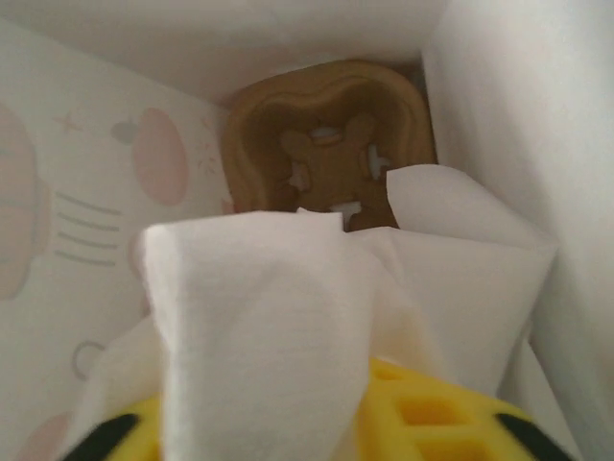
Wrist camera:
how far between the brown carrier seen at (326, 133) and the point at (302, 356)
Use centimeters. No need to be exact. 18
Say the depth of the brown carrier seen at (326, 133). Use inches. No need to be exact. 9
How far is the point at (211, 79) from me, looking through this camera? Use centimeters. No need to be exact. 16
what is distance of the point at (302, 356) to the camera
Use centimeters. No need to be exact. 6
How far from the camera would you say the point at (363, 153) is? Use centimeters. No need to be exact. 22
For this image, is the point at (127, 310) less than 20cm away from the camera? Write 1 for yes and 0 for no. 1
